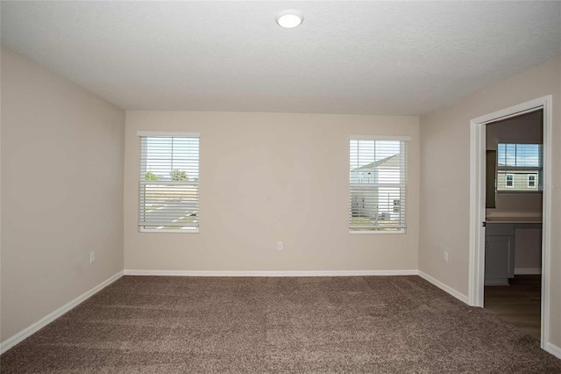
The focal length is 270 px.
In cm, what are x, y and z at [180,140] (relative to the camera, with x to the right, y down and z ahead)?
(-154, -72, 416)

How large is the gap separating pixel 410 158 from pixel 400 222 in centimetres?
103

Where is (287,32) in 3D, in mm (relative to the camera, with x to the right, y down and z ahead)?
(54, -1125, 1973)

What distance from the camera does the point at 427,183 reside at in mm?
4098

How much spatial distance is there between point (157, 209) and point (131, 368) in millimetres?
2461

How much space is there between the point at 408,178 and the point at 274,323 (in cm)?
301

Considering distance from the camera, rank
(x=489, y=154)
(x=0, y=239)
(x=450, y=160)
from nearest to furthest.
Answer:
(x=0, y=239)
(x=450, y=160)
(x=489, y=154)

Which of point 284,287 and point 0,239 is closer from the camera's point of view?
point 0,239

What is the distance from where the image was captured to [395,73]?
2.67 meters

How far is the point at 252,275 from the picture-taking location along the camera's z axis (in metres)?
4.13

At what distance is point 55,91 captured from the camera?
2.74 meters

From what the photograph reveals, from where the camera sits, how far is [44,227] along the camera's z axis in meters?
2.62

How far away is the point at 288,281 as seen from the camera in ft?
12.9

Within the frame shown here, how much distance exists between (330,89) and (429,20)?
4.53ft

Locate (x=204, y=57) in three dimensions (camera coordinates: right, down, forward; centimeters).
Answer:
(-66, -113, 237)

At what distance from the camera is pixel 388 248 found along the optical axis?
14.0 ft

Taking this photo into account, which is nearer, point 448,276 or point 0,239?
point 0,239

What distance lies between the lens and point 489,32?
1.95 meters

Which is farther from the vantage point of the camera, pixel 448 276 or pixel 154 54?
pixel 448 276

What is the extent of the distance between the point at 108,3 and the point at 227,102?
1990 millimetres

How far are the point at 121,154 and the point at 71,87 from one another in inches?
47.6

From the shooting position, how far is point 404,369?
2057mm

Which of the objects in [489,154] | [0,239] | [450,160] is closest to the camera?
[0,239]
